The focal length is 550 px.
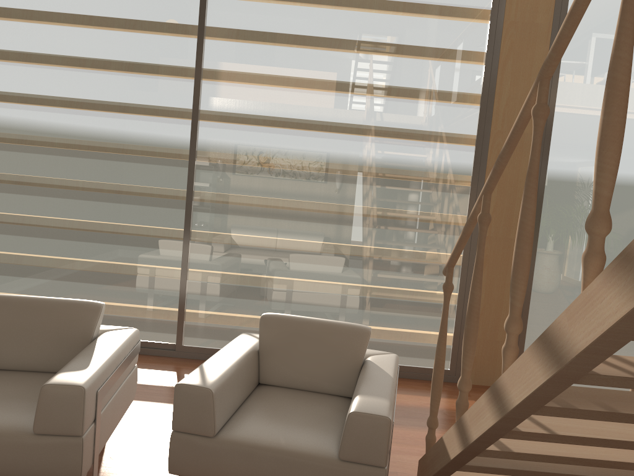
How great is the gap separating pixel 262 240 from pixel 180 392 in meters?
2.08

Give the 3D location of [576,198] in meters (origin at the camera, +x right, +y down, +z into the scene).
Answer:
(1.97, -0.30, 4.18)

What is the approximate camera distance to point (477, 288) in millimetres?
2077

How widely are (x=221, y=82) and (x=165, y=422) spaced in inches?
95.1

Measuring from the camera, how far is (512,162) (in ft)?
13.6

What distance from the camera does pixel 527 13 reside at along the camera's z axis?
4046 millimetres

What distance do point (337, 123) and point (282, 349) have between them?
1.98 meters

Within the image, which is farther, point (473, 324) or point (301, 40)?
point (301, 40)

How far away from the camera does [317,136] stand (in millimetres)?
4132

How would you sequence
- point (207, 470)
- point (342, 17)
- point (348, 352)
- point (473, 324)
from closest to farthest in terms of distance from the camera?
1. point (473, 324)
2. point (207, 470)
3. point (348, 352)
4. point (342, 17)

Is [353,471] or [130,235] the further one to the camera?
[130,235]

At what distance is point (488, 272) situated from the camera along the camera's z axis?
4.22 meters

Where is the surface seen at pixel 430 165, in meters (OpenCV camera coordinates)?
(0.86, -0.55, 4.15)

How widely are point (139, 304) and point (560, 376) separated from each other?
356 cm

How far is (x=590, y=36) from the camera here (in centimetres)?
407

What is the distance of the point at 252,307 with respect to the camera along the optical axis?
4249 millimetres

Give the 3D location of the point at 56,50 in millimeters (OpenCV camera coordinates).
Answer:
(-1952, -1401, 4107)

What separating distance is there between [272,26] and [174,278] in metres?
2.04

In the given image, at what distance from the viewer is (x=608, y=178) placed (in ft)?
3.94

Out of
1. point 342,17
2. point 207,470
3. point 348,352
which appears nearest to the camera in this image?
point 207,470

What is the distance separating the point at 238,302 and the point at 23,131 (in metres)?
2.08

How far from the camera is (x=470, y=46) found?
13.4ft

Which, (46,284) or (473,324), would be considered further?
(46,284)
